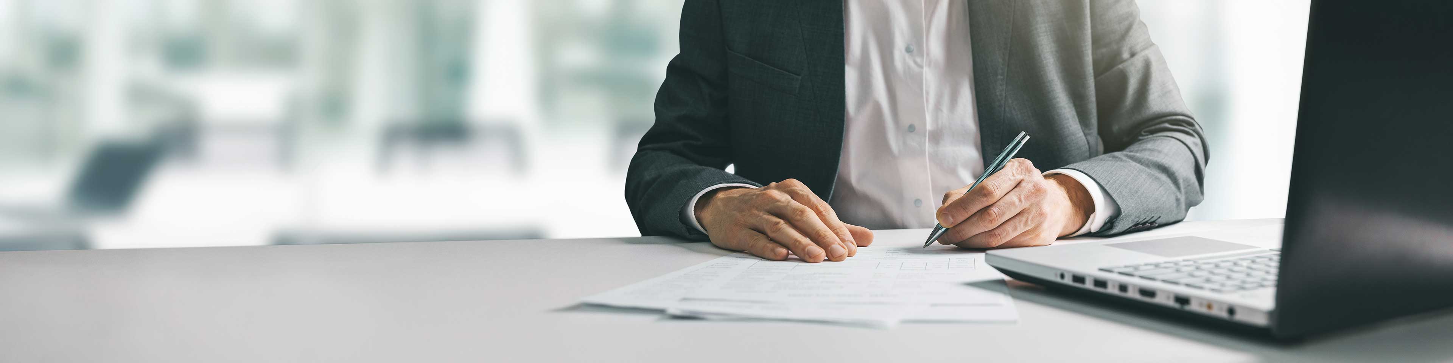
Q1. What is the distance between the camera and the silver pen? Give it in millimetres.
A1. 828 millimetres

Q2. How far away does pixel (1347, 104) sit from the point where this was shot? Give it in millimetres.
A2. 426 millimetres

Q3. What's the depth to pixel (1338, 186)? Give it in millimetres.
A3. 430 millimetres

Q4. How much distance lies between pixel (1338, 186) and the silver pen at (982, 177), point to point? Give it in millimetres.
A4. 402 millimetres

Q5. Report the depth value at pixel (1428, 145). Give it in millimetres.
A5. 461 millimetres

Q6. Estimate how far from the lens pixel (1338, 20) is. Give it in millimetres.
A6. 421 millimetres

